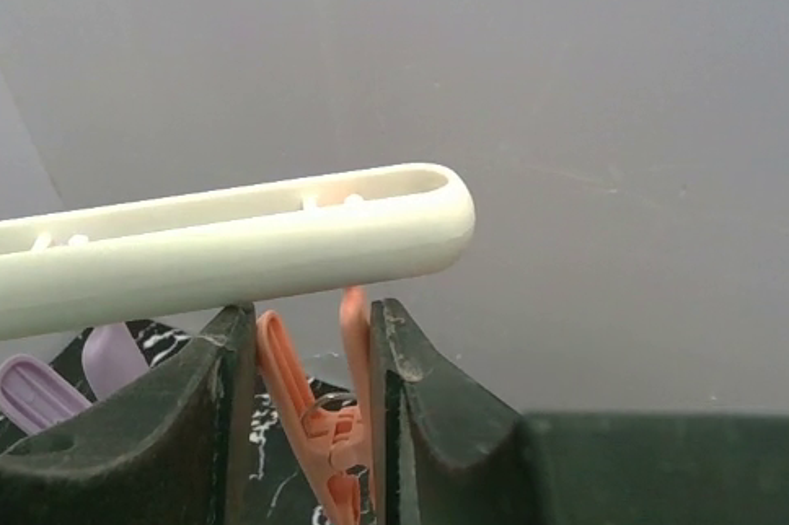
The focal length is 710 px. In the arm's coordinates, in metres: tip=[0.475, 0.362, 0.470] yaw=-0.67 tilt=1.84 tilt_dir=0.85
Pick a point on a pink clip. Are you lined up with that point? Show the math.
Pink clip: at (330, 434)
Where the gripper would land, going straight down: (311, 314)
Gap right in the picture ≈ -0.001 m
Gap up in the picture ≈ -0.011 m
Picture right, in the arm's axes = (cos(yaw), sin(yaw)) = (cos(-0.67), sin(-0.67)) = (0.784, -0.621)
Picture up, in the arm's axes = (-sin(yaw), cos(yaw)) = (0.621, 0.784)
Move = gap right · picture right + gap up · picture up = -0.001 · (0.784, -0.621) + (-0.011) · (0.621, 0.784) = (-0.008, -0.008) m
Goal = tip + move = (0.475, 0.362) + (-0.008, -0.008) = (0.467, 0.354) m
Distance to move = √((-0.008)² + (-0.008)²) = 0.011 m
Lined up (within 0.02 m)? 0.011 < 0.02, so yes
